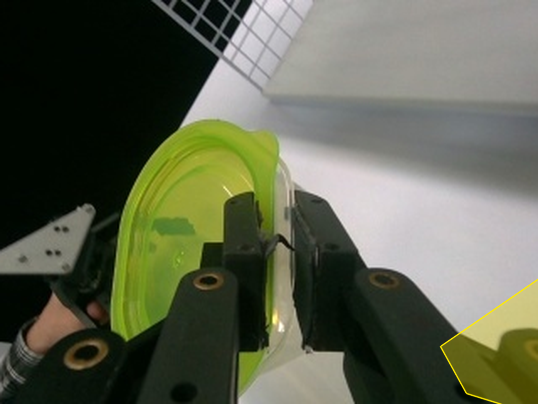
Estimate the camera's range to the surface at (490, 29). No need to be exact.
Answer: 23 centimetres
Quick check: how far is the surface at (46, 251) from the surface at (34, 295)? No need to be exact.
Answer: 108 centimetres
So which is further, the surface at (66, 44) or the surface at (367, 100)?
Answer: the surface at (66, 44)
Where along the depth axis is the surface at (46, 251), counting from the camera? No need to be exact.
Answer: 28 centimetres
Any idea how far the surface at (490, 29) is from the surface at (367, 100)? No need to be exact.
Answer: 8 centimetres
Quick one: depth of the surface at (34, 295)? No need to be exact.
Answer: 114 centimetres
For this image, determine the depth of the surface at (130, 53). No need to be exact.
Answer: 106 centimetres
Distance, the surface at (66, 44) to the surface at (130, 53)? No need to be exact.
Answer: 17 centimetres
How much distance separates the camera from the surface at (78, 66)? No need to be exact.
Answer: 100 centimetres
